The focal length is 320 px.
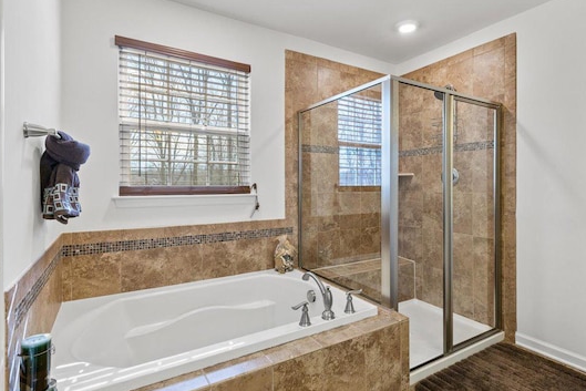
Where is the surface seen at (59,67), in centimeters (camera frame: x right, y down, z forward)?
(-137, -76, 189)

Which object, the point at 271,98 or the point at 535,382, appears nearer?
the point at 535,382

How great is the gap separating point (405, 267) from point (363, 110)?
3.72 feet

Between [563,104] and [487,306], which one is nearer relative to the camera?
[563,104]

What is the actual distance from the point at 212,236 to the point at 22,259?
1.27 meters

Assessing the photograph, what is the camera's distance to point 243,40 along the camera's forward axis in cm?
250

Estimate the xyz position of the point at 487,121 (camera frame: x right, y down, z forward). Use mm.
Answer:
(1503, -573, 2354)

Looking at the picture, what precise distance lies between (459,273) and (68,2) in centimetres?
319

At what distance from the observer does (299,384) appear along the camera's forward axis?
4.62 ft

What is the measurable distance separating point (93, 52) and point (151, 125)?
55cm

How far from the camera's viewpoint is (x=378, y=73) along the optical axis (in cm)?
318

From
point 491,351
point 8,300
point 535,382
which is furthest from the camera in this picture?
point 491,351

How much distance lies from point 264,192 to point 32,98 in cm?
158

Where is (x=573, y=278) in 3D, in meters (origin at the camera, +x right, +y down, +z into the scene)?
(1.85, 0.54, 2.02)

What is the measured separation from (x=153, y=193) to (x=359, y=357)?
1.65 metres

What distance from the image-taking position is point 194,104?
7.61 ft

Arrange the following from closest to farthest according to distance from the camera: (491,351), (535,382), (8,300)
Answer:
(8,300)
(535,382)
(491,351)

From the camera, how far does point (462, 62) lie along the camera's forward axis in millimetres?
2643

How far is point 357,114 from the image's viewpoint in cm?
227

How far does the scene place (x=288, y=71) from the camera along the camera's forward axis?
2684mm

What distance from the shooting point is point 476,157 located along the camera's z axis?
2.37 m

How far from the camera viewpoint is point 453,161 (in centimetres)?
225
